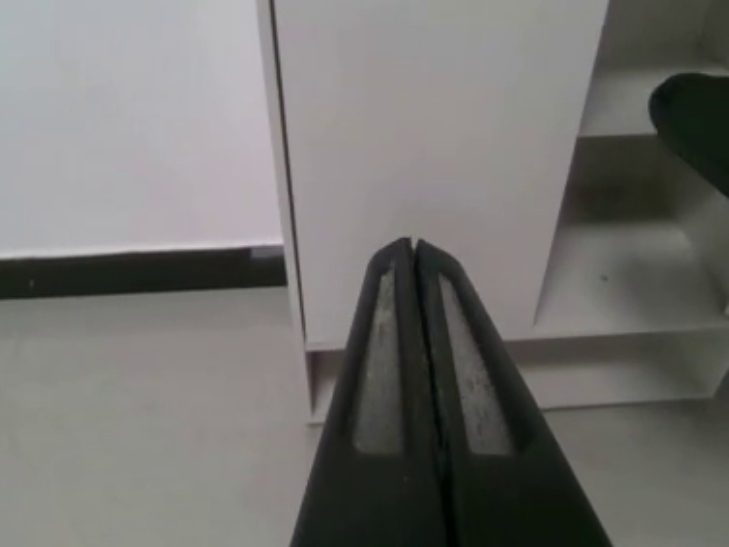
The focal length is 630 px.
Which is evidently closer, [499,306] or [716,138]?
[716,138]

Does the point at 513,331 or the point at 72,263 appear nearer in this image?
the point at 513,331

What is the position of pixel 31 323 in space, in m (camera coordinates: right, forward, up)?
(-0.401, 0.754, -0.061)

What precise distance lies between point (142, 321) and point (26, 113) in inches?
10.28

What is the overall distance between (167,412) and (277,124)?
1.227ft

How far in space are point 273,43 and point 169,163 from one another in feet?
1.134

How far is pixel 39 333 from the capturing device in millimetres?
744

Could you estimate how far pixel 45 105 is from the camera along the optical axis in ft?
2.149

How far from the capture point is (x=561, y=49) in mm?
422

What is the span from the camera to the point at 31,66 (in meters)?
0.631

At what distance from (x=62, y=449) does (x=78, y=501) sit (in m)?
0.065

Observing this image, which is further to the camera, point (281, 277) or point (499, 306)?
point (281, 277)

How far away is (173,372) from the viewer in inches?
27.84

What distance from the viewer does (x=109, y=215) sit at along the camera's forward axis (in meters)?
0.736

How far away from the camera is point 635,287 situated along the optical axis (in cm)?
63.1

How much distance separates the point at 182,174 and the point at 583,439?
51.9 centimetres

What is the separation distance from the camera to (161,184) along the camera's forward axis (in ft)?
2.362

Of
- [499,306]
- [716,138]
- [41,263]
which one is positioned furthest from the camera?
[41,263]

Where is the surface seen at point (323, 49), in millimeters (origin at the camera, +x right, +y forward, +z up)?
(-27, 406, 142)

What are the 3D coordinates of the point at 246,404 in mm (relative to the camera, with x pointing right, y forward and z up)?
(-128, 677, -142)

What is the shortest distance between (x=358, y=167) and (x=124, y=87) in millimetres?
327

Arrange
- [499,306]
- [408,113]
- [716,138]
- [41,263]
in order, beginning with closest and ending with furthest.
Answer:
[716,138] < [408,113] < [499,306] < [41,263]

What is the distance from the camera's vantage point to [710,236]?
63.4cm
